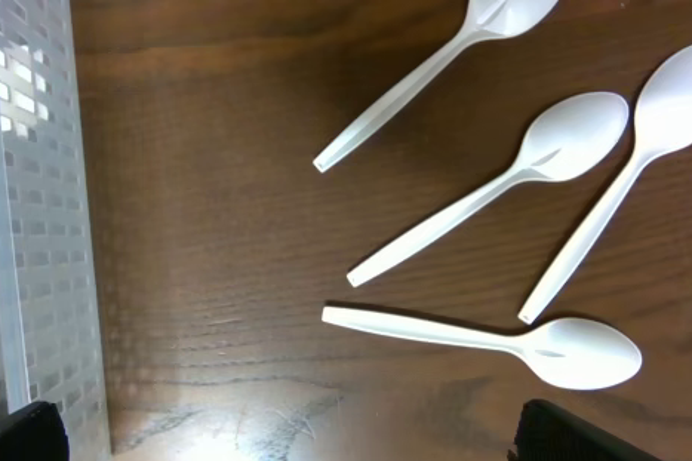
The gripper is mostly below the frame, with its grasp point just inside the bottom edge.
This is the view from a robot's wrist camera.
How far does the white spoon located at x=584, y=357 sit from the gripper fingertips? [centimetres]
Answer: Distance is 22.0 cm.
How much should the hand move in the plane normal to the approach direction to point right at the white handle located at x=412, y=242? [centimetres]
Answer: Shift 6.8 cm right and 2.3 cm down.
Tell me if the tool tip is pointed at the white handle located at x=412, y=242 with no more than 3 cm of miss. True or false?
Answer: false
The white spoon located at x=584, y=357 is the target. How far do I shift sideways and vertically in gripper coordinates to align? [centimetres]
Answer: Shift 15.7 cm right and 7.6 cm down.
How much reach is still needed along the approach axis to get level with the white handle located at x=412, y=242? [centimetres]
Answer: Around 16.4 cm forward.
